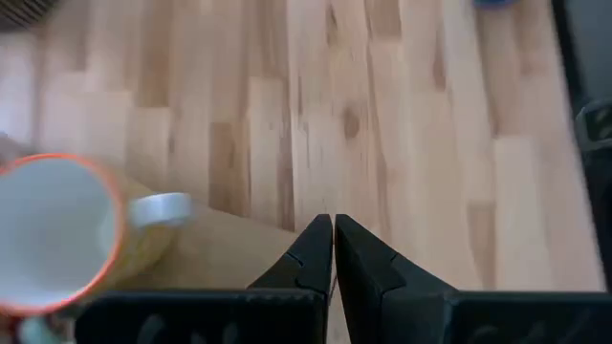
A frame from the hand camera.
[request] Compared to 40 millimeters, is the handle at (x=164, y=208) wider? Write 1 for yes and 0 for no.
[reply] 0
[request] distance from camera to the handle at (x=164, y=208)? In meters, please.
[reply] Around 0.181 meters.
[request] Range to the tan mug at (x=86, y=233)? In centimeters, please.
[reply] It's 17.4 centimeters away.
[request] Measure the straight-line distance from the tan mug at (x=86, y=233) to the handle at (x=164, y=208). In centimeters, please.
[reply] Just about 4.4 centimeters.
